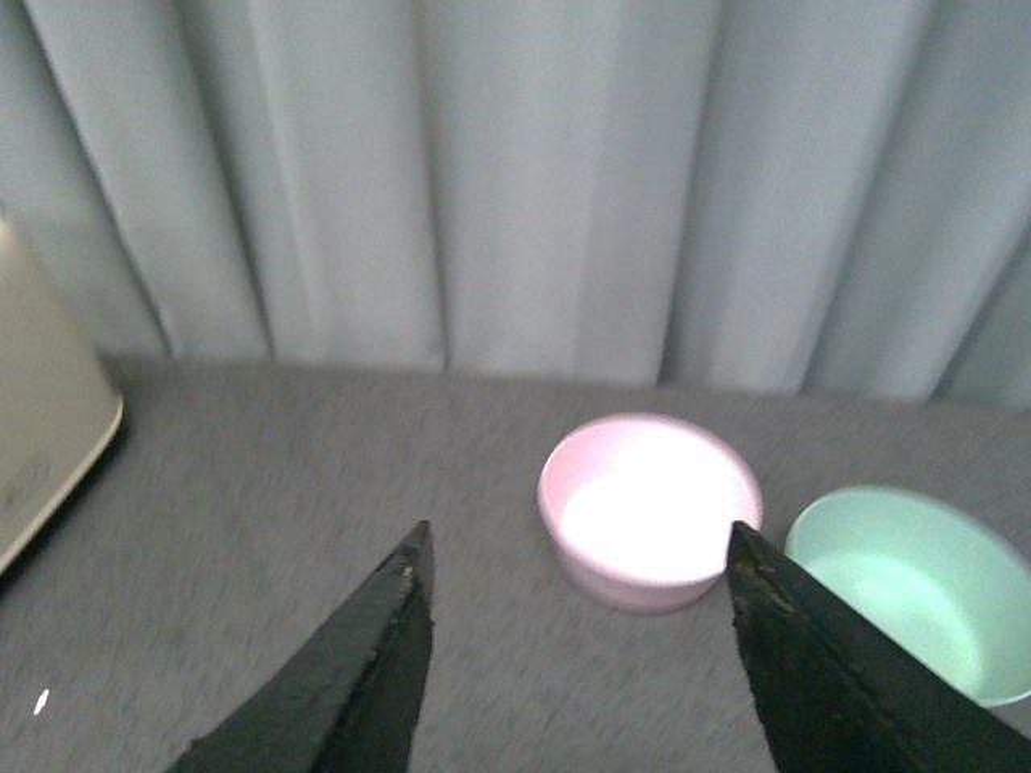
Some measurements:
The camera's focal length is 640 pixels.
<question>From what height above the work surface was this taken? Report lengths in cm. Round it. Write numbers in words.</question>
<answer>Thirty-two centimetres</answer>
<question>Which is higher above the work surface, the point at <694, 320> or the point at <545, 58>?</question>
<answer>The point at <545, 58></answer>
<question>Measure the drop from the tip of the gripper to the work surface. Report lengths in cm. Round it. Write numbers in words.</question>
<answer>Twenty-four centimetres</answer>
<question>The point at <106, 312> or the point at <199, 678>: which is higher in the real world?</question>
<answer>The point at <106, 312></answer>
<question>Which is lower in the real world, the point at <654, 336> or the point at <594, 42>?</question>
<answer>The point at <654, 336></answer>
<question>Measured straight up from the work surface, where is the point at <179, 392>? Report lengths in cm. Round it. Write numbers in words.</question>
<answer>Zero centimetres</answer>
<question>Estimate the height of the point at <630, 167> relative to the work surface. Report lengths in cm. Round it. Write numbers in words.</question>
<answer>Nineteen centimetres</answer>
